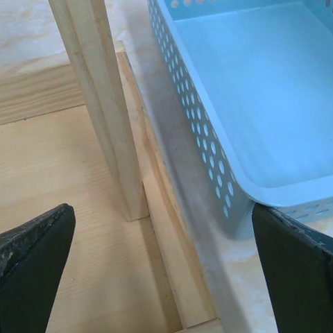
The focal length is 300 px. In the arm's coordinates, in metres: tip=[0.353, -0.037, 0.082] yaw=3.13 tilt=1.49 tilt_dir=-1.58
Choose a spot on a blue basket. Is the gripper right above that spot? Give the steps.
Blue basket: pixel (293, 104)
Where the gripper would land: (165, 225)
Offset right in the picture ~ 0.117 m
Offset up in the picture ~ 0.141 m
Picture right, in the arm's axes = (cos(yaw), sin(yaw)) = (cos(3.13), sin(3.13)) = (-1.000, 0.012)
Picture up, in the arm's axes = (-sin(yaw), cos(yaw)) = (-0.012, -1.000)
Move = offset right * picture right + offset up * picture up = 0.117 * (-1.000, 0.012) + 0.141 * (-0.012, -1.000) = (-0.119, -0.140) m
New position = tip + move = (0.353, -0.037) + (-0.119, -0.140) = (0.234, -0.177) m
Distance to move = sqrt((-0.119)**2 + (-0.140)**2) = 0.184 m
Lined up (within 0.02 m)? 0.184 >= 0.02, so no
